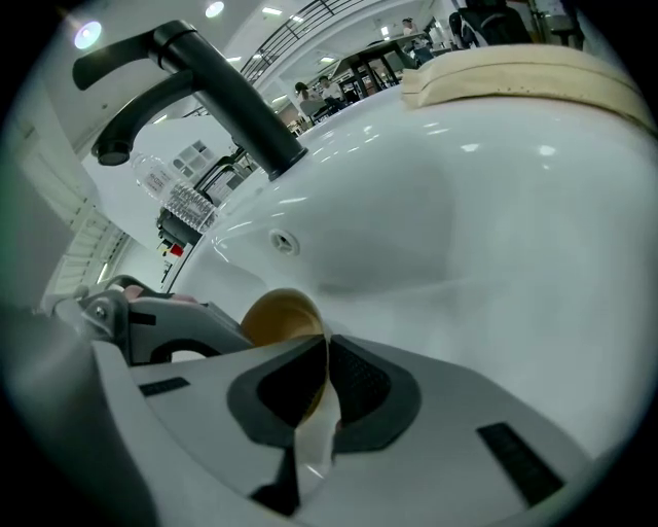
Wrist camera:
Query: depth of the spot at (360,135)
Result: 82 millimetres
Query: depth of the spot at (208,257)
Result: 213 millimetres
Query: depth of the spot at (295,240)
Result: 120 millimetres
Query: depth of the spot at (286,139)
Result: 108 millimetres
